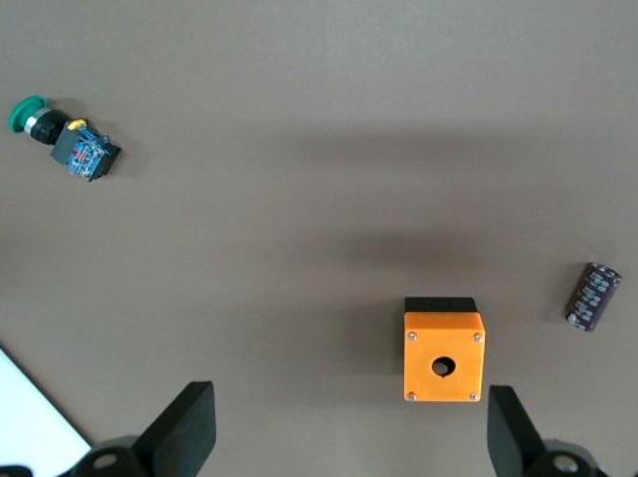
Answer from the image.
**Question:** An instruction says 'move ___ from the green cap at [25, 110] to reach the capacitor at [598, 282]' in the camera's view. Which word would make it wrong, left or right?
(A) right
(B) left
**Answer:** B

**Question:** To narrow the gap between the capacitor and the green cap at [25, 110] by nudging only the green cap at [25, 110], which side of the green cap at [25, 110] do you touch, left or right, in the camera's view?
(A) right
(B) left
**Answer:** B

